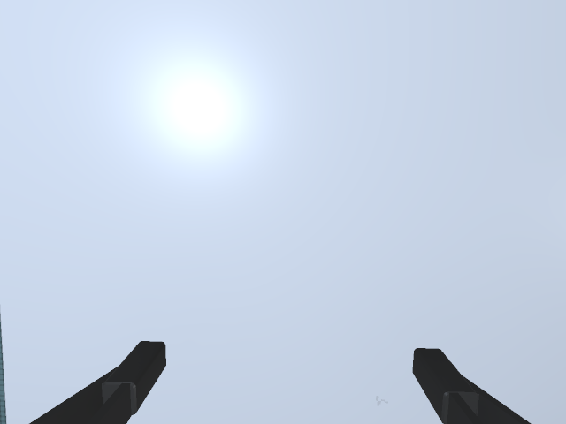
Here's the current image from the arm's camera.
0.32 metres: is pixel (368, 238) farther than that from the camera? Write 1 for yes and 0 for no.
0
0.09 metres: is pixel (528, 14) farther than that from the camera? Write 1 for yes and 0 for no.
1
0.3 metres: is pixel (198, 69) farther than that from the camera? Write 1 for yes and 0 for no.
0
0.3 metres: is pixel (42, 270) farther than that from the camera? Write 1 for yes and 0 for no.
0
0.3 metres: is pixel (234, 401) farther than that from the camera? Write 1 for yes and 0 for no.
0
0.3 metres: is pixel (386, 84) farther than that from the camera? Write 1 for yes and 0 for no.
0
